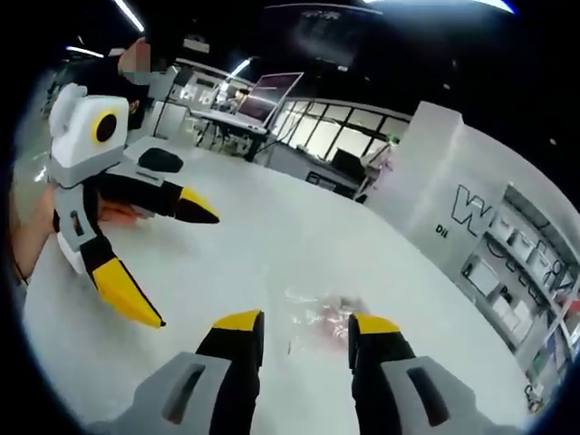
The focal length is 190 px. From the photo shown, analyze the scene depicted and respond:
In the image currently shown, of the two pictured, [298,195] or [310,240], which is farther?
[298,195]

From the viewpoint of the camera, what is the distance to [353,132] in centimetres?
354.8

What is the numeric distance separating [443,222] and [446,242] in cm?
26.5

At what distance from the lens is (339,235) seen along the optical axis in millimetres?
471

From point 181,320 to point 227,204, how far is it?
0.802 feet

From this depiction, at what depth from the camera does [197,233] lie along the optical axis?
0.225 meters

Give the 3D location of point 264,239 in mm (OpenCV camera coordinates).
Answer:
(-53, 22, 293)

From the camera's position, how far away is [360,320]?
90 mm

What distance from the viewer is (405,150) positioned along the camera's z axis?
2.351 metres

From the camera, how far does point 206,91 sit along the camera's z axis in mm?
3479

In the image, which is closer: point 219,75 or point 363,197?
point 363,197

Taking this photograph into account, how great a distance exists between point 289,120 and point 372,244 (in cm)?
500.8

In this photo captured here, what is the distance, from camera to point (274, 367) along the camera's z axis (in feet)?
0.410

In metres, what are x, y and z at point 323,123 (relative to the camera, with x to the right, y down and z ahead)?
(0.620, -2.442, 4.089)

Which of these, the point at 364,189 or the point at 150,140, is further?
the point at 364,189

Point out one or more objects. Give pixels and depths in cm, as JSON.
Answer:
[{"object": "bag", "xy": [319, 319], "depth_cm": 19.9}, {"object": "tabletop", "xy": [273, 236], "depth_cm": 31.6}, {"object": "monitor", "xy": [273, 91], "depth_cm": 56.7}]

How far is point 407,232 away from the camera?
2299 mm

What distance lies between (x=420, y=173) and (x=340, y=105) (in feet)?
8.944
